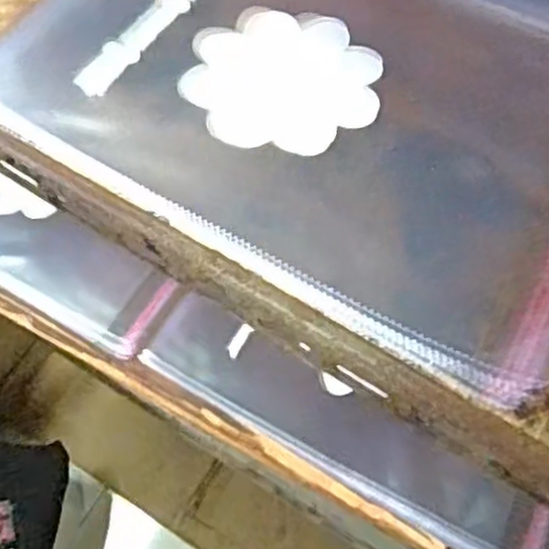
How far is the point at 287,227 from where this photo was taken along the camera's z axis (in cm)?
41.3

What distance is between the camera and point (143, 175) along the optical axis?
0.430 metres

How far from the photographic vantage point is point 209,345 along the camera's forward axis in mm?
707

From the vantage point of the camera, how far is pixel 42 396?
1444mm

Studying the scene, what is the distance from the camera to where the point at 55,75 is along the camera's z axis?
0.466 metres

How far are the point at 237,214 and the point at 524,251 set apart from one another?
16.3 centimetres

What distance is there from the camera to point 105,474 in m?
1.380

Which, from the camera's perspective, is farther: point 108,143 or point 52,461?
point 52,461

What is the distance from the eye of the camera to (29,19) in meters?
0.490

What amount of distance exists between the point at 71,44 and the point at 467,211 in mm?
280

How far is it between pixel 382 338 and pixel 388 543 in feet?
1.084

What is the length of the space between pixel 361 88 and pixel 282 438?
13.47 inches

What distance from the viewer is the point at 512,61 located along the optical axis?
1.518 feet

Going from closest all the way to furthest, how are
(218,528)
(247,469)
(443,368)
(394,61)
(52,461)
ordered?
1. (443,368)
2. (394,61)
3. (247,469)
4. (52,461)
5. (218,528)

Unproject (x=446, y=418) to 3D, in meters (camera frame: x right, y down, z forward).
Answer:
(0.087, 0.071, 0.377)

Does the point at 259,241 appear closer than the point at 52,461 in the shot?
Yes

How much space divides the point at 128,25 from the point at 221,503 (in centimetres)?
100.8

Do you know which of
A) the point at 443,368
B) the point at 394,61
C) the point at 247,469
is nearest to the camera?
the point at 443,368

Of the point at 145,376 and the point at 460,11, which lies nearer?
the point at 460,11

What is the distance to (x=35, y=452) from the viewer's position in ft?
3.928

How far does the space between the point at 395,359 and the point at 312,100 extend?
17.3cm

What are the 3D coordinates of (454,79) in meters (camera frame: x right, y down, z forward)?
(0.118, -0.128, 0.458)

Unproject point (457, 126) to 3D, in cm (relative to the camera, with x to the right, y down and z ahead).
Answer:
(11.5, -9.3, 44.3)
